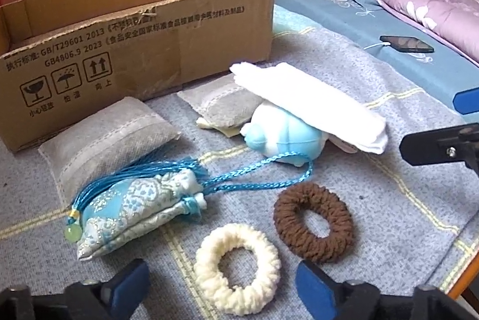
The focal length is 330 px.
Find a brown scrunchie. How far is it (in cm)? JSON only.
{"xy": [302, 196], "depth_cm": 18.1}
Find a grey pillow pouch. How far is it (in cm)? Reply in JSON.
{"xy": [127, 130], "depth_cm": 21.0}
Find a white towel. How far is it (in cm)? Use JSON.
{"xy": [305, 96], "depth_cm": 19.0}
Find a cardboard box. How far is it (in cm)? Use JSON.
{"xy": [60, 54], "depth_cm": 19.7}
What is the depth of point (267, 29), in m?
0.282
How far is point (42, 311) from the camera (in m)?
0.081
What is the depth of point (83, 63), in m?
0.213
